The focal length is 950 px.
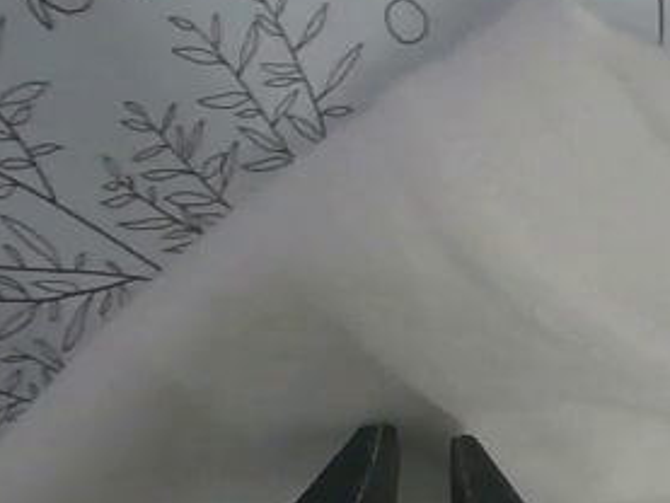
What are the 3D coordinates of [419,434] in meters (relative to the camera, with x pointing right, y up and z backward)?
(0.014, -0.029, -0.150)

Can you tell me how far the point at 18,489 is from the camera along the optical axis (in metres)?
0.143

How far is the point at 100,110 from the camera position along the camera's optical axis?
133 millimetres

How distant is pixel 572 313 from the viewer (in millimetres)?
145

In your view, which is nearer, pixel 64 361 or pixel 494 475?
pixel 494 475

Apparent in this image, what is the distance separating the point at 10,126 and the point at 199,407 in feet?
0.156

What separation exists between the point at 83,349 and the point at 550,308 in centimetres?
7.0

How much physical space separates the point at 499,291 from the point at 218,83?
0.166 feet

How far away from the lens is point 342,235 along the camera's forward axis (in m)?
0.139

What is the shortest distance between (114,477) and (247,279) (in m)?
0.037

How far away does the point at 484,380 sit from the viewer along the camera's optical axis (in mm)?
148

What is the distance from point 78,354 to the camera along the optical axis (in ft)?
0.459

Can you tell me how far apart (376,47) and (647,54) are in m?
0.040

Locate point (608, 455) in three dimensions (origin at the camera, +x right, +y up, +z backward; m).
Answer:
(0.046, -0.034, -0.154)

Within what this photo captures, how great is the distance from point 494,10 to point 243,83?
3.7cm

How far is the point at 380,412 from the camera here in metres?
0.149

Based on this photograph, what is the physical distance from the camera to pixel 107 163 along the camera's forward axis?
0.135 m

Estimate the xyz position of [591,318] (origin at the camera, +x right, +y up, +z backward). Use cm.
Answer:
(4.0, -1.0, -14.6)

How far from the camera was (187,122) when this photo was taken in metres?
0.135
